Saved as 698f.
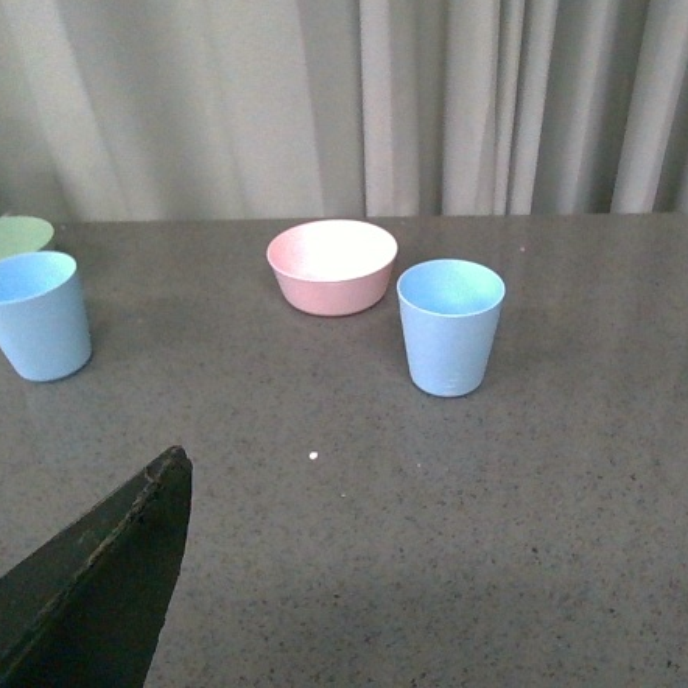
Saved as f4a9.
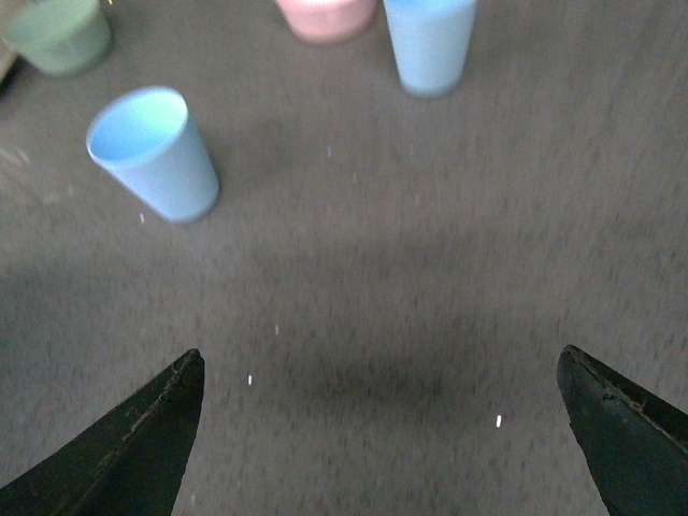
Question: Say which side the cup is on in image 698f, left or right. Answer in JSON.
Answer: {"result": "right"}

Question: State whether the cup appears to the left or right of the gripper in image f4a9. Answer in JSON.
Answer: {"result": "left"}

